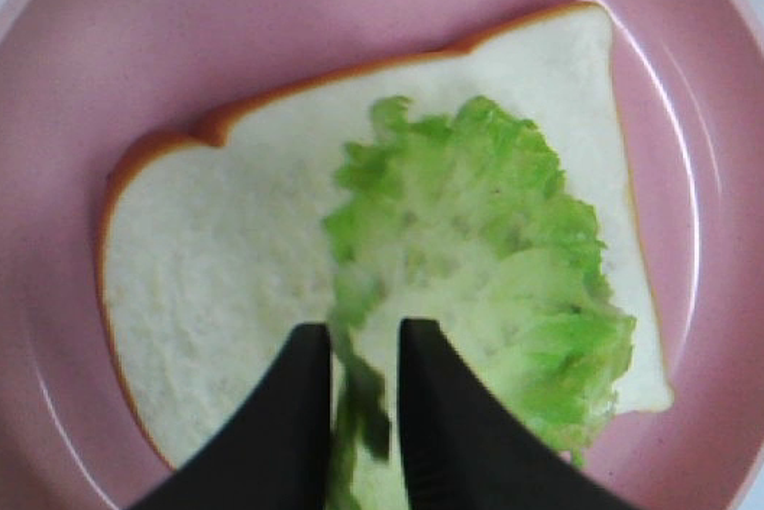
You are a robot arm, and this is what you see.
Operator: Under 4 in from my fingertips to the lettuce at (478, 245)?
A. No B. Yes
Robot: B.
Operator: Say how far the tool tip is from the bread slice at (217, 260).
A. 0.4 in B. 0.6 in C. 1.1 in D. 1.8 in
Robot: D.
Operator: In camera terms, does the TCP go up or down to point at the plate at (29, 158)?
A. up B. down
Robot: A.
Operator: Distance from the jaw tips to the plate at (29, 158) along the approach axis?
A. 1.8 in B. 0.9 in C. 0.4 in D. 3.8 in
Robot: A.
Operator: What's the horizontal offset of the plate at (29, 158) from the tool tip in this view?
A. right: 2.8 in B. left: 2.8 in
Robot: B.
